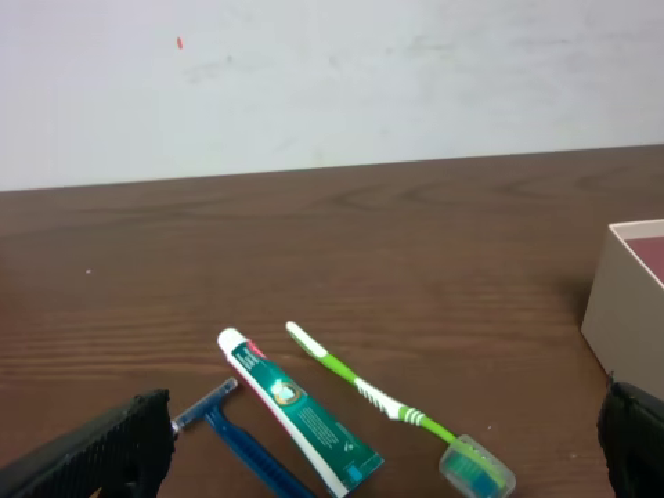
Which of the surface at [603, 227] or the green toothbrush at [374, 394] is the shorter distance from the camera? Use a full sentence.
Depth-wise, of the surface at [603, 227] and the green toothbrush at [374, 394], the nearer is the green toothbrush at [374, 394].

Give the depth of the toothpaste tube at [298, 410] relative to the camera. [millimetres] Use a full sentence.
From the lens, the toothpaste tube at [298, 410] is about 276 mm away.

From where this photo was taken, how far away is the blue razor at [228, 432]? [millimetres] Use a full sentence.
The camera sees the blue razor at [228, 432] at a depth of 282 mm.

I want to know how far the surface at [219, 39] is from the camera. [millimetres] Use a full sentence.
The camera depth at the surface at [219, 39] is 533 mm.

